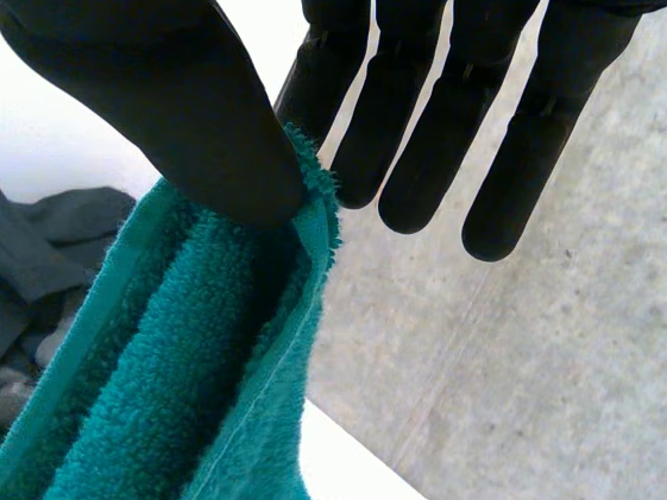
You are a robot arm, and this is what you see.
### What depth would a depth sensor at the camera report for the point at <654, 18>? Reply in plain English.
The photo places the point at <654, 18> at a depth of 0.631 metres.

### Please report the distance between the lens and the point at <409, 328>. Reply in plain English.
From the lens, the point at <409, 328> is about 0.766 metres away.

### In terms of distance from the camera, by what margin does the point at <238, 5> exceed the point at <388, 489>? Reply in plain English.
In this image, the point at <238, 5> is behind the point at <388, 489> by roughly 0.144 metres.

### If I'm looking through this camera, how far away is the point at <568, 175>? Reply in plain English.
The camera sees the point at <568, 175> at a depth of 0.666 metres.

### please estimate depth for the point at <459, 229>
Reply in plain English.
From the viewpoint of this photo, the point at <459, 229> is 0.743 metres away.

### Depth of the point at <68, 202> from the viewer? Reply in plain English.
The distance between the lens and the point at <68, 202> is 0.691 metres.

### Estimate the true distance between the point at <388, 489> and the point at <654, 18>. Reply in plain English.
The real-world distance between the point at <388, 489> and the point at <654, 18> is approximately 0.771 metres.

